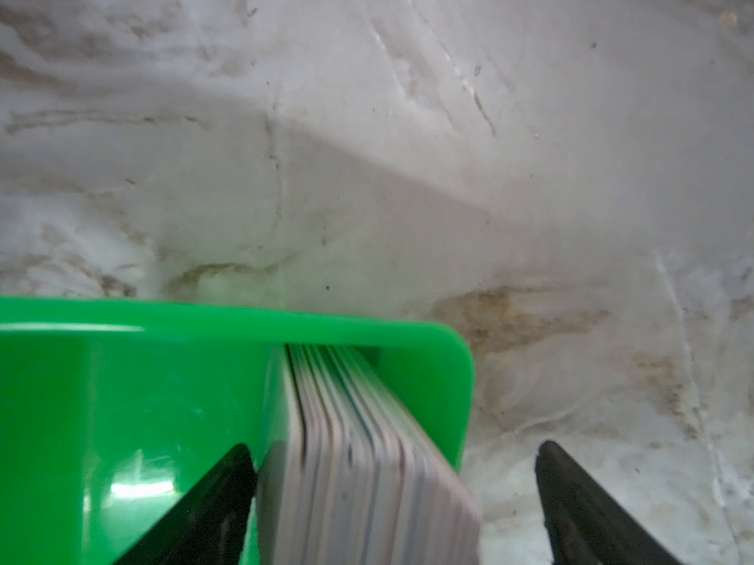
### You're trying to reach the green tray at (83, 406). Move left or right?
Left.

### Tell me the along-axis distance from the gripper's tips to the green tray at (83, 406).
1.5 centimeters.

